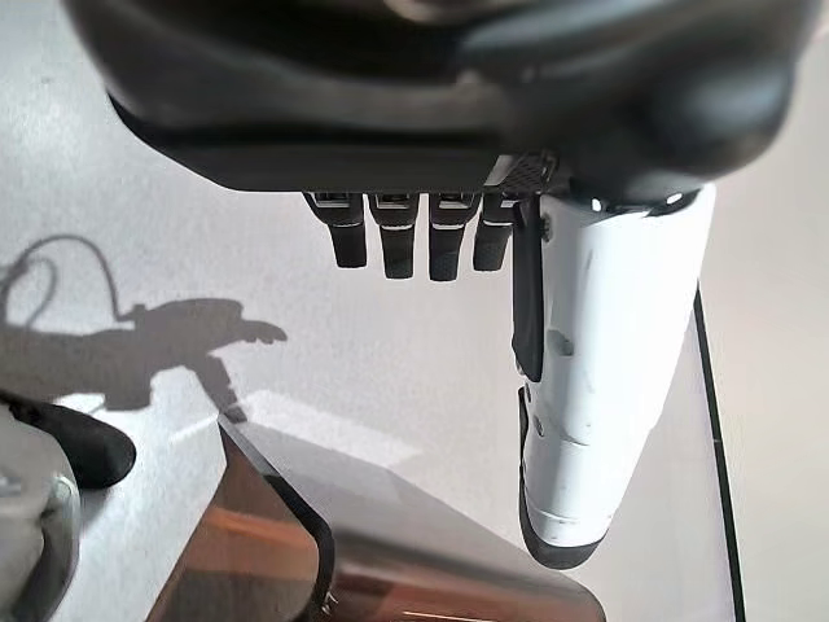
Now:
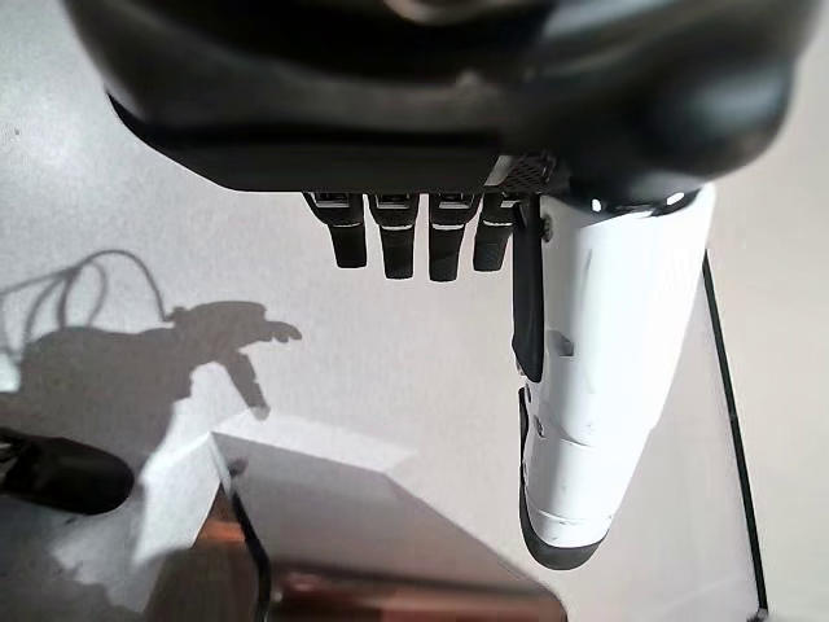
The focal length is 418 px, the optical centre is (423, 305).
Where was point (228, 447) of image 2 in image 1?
[237, 429]
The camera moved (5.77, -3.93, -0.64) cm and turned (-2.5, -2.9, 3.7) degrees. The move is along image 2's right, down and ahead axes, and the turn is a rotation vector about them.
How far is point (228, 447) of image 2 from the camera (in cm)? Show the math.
Match in image 1: (237, 429)
Lens distortion: small
With the camera's turn undone = (237, 429) rotated by (2.5, 2.9, -3.7) degrees = (271, 418)
Shift in x = 271 - 228 = 43 px
Pixels from centre = 271 - 423 = -152 px
Depth = (focal length * move right - pixels from centre * move ahead) / shift = (418 * 5.77 - (-152) * (-0.64)) / 43 = (2411.86 - 97.28) / 43 = 2314.58 / 43 = 53.8 cm
